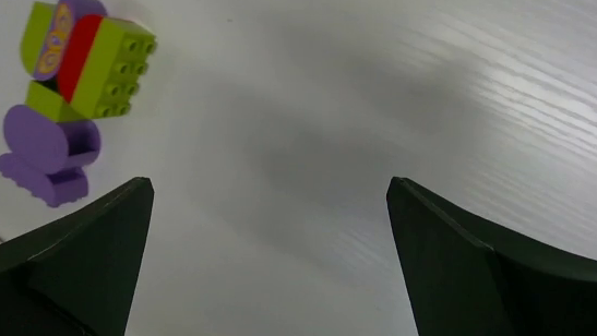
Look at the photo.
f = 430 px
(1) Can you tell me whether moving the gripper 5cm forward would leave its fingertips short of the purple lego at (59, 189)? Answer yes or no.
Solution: Yes
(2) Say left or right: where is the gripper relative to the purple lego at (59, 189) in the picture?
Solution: Right
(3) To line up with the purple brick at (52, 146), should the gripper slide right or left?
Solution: Left
